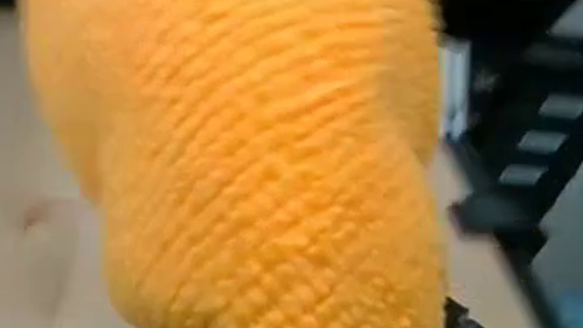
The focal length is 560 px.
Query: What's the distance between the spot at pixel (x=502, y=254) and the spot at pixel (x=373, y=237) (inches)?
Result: Roughly 11.5 in in a straight line.
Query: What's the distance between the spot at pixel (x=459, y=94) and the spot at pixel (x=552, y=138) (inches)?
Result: Roughly 7.5 in in a straight line.
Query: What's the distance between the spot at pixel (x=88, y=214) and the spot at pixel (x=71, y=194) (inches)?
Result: Roughly 0.7 in in a straight line.
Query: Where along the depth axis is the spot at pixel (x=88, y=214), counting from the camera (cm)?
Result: The depth is 28.9 cm.
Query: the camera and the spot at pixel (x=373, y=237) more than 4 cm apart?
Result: Yes
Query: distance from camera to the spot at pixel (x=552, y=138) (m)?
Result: I'd say 0.572 m.
